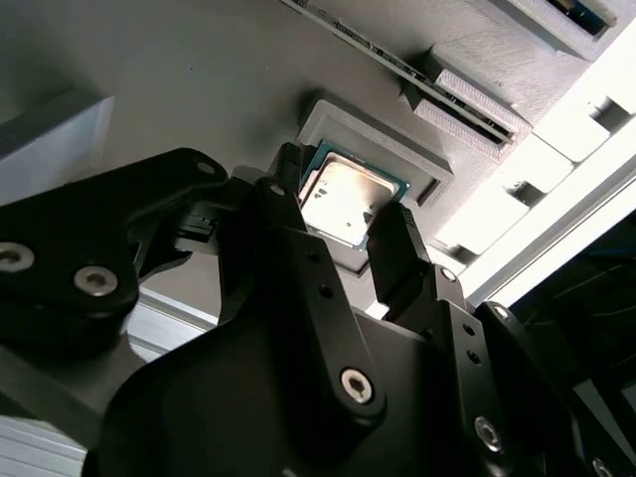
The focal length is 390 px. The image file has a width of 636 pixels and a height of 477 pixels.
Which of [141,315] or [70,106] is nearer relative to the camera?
[70,106]

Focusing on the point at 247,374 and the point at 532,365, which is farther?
the point at 532,365

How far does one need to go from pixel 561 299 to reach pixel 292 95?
4.659 ft

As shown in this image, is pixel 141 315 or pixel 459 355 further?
pixel 141 315

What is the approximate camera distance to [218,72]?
0.14m

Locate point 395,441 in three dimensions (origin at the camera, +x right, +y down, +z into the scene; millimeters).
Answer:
(13, 35, 67)

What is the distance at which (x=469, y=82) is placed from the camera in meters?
0.12

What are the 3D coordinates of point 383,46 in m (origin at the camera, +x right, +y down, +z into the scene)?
(0.023, -0.064, 0.132)

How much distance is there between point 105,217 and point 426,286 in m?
0.09

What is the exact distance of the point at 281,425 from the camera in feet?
0.20

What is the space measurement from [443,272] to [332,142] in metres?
0.06

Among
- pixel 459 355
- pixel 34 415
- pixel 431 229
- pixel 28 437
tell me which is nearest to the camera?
pixel 34 415

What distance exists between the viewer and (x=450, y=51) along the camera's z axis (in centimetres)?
13.2

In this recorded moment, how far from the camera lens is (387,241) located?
0.15 meters

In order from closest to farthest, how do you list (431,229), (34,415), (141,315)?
1. (34,415)
2. (431,229)
3. (141,315)

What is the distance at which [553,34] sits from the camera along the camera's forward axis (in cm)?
10.8

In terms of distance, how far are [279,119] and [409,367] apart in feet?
0.34

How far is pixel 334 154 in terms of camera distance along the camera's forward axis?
0.467ft

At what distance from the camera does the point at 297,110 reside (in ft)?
0.48

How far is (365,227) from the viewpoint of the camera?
0.16m

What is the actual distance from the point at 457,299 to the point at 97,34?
0.15 meters

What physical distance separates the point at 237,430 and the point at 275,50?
120 millimetres

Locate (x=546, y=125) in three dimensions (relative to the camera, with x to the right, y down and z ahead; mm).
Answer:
(90, -43, 152)
